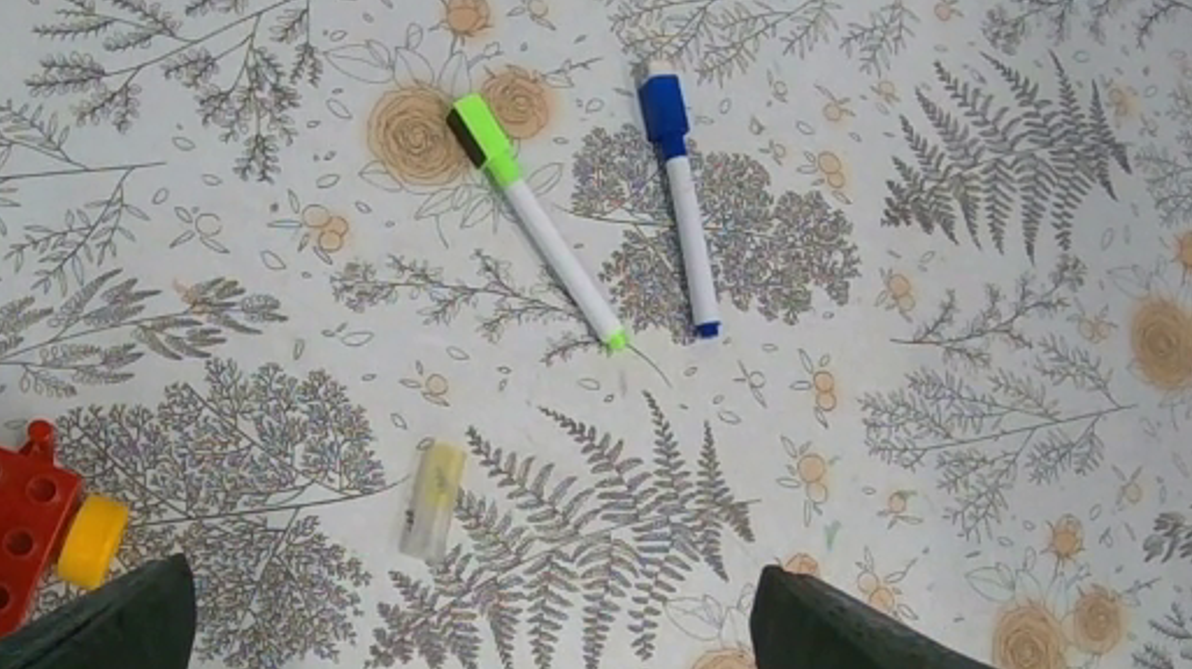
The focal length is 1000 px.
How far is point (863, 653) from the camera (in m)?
0.106
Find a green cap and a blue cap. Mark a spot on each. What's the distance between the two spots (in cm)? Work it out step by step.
Green cap: pixel (484, 140), depth ≈ 36.0 cm
Blue cap: pixel (663, 101), depth ≈ 38.8 cm
Gap across the image ≈ 7.4 cm
Depth gap = 38.8 - 36.0 = 2.8 cm
Distance = √(gap across the image² + depth gap²) = √(7.4² + 2.8²) = 7.9 cm
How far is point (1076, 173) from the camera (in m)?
0.468
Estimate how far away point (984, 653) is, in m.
0.412
